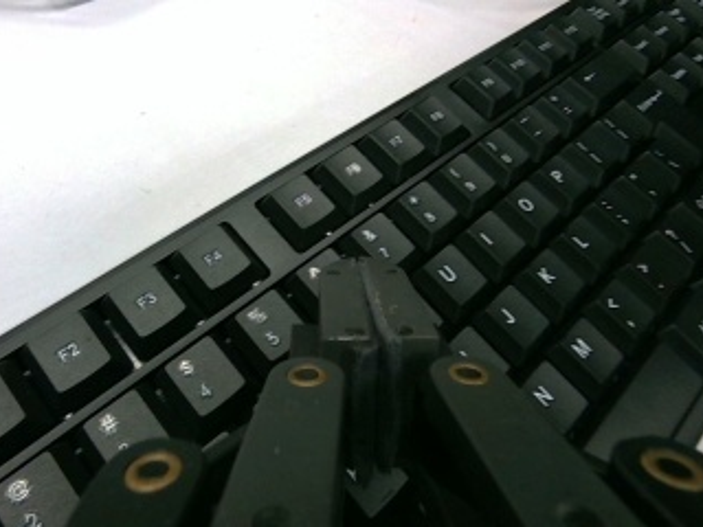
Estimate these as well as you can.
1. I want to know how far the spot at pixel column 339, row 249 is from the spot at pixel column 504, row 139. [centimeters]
7.1 cm
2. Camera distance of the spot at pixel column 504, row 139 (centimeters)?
15.7 cm
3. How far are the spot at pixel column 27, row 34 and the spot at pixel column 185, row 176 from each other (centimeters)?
8.7 cm
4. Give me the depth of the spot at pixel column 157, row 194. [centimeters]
14.6 cm
